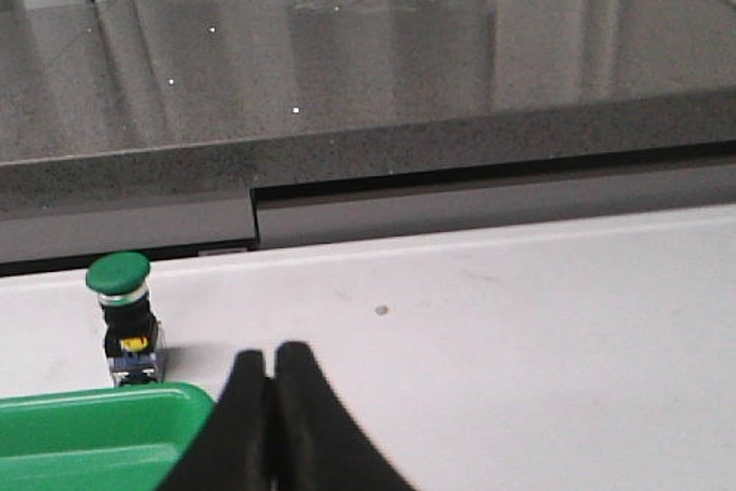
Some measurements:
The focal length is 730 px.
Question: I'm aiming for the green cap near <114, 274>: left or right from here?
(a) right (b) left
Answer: b

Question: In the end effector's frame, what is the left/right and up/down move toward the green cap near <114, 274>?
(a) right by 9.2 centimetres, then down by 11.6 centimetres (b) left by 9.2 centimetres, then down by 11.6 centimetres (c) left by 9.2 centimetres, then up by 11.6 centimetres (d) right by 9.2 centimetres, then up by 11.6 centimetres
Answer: b

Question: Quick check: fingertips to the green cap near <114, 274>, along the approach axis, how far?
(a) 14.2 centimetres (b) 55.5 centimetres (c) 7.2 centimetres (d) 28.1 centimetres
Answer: d

